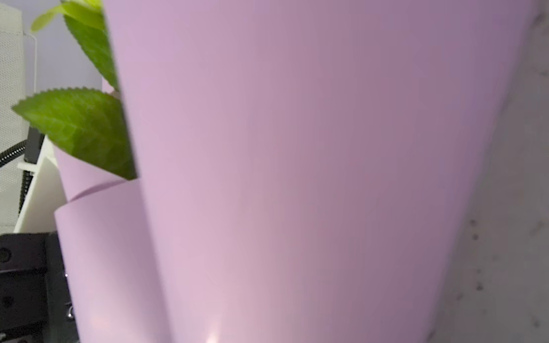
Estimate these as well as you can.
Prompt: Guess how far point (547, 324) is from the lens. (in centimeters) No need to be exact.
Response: 8 centimeters

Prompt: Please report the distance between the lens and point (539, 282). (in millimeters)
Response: 85 millimeters

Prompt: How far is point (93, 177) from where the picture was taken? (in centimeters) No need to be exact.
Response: 12 centimeters

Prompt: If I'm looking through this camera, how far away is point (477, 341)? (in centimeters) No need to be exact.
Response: 10 centimeters

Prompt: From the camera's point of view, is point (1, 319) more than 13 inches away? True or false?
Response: false

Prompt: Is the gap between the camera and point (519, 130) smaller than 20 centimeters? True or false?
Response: true

